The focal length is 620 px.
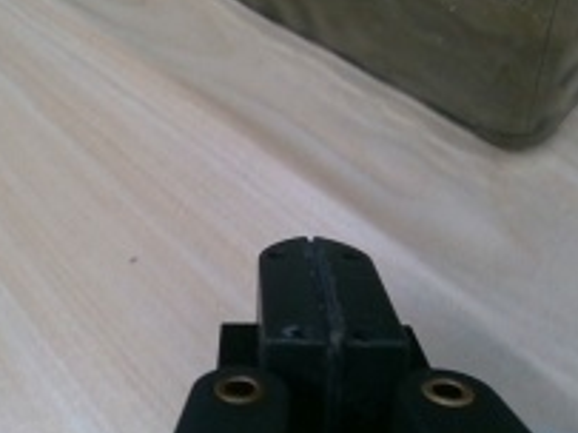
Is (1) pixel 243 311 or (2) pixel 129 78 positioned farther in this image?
(2) pixel 129 78

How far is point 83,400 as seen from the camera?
13.8cm

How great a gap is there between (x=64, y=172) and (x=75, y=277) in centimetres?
3.5

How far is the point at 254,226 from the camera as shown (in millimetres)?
153

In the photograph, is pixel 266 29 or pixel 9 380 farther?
pixel 266 29

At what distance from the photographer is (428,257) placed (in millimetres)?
140

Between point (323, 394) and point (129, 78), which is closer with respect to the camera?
point (323, 394)

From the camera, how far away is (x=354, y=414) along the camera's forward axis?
2.95 inches

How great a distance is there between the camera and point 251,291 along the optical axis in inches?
5.66

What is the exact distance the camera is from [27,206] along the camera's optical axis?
170mm

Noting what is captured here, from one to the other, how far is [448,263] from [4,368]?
0.108 meters

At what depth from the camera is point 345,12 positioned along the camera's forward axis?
0.506ft

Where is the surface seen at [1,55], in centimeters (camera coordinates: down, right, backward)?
(-5.4, -9.8, -20.5)

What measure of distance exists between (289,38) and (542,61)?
79 millimetres

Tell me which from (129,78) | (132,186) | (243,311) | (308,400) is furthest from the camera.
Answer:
(129,78)

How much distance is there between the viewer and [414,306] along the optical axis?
0.444 ft

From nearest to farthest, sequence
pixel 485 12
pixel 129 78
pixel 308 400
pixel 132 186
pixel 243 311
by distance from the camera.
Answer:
pixel 308 400 < pixel 485 12 < pixel 243 311 < pixel 132 186 < pixel 129 78

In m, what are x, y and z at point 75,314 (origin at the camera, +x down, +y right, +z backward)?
(0.024, -0.053, -0.150)

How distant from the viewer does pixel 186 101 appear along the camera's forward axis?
0.178 meters

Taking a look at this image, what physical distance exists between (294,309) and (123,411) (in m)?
0.072

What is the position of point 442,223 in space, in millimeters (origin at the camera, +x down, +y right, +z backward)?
(2, 35, -144)

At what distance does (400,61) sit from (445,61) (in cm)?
1.5

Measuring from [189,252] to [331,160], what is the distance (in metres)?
0.042
